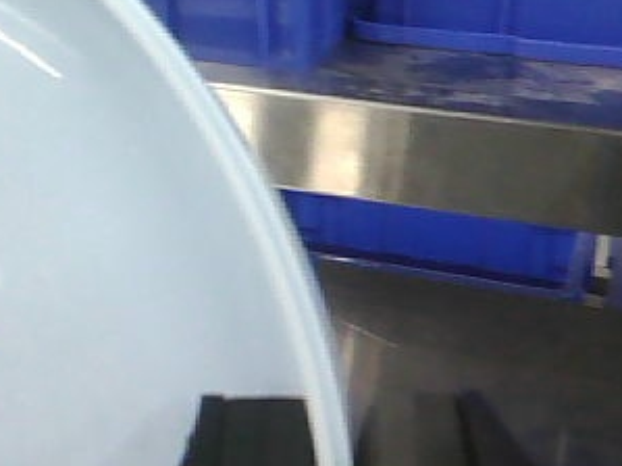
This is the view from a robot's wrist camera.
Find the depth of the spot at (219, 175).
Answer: 12.8 centimetres
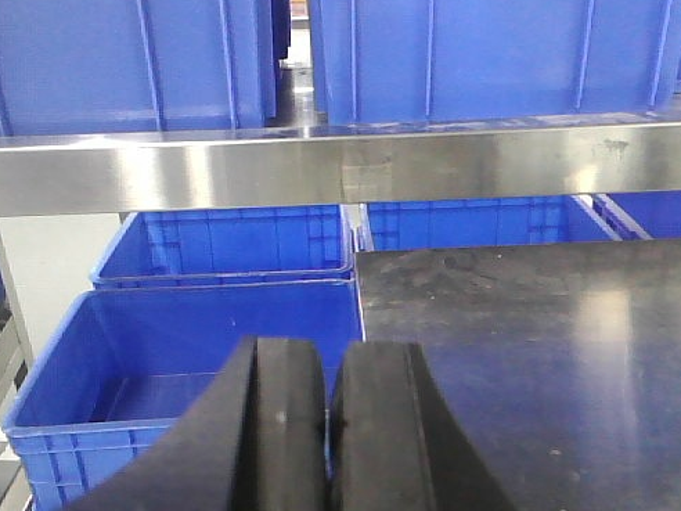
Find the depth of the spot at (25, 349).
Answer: 148.0 centimetres
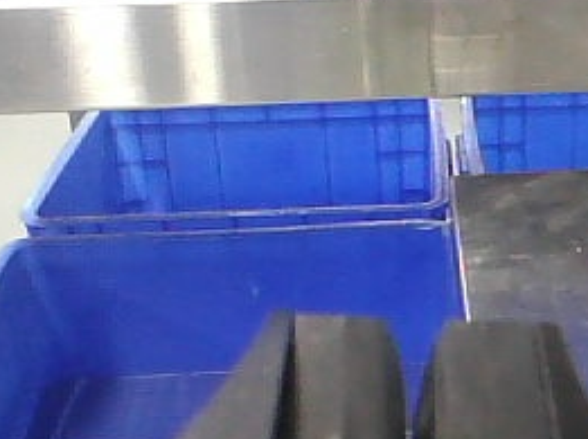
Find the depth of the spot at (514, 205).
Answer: 56.3 centimetres
